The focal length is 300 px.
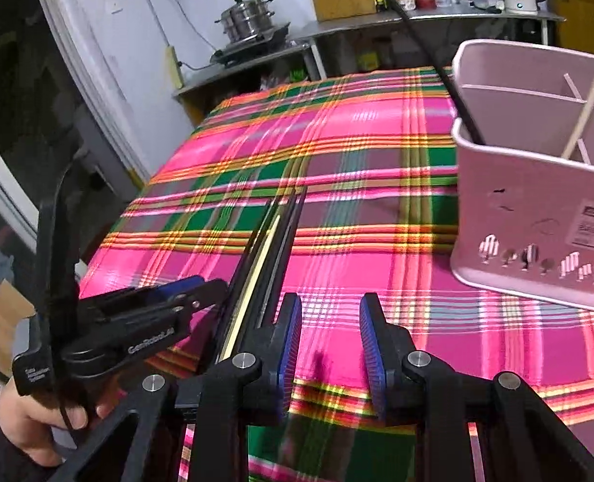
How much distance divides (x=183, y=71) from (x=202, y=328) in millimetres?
1532

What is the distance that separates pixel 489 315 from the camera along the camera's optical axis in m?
0.161

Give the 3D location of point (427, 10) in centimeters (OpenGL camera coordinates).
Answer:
(53.6, 99.2, -91.4)

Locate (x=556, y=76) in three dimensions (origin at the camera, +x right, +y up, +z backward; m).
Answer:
(0.163, 0.105, -0.115)

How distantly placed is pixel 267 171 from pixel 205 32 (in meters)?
1.628

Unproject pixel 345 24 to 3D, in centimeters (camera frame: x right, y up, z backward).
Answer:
(17.8, 89.1, -99.4)

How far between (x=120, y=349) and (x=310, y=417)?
0.388 feet

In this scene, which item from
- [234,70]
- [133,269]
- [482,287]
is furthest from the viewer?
[234,70]

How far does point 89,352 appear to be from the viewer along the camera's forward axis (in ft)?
0.396

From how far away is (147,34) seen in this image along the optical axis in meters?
1.043

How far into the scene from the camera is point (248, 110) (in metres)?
0.573

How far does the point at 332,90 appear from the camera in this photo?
495mm

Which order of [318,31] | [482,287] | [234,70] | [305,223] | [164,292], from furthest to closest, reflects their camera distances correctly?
1. [234,70]
2. [318,31]
3. [305,223]
4. [164,292]
5. [482,287]

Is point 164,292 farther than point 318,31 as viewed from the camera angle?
No

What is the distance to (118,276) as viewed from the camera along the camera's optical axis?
0.340 meters

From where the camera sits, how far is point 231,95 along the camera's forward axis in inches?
54.93

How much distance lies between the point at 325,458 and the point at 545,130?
0.225 m

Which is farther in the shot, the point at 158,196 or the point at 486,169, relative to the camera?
the point at 158,196

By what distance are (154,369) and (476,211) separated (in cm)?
27.2

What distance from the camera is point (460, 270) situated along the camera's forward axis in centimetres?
18.6

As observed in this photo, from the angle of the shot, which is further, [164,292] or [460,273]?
[164,292]

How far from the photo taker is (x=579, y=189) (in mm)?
89

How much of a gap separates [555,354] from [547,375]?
0.015 meters
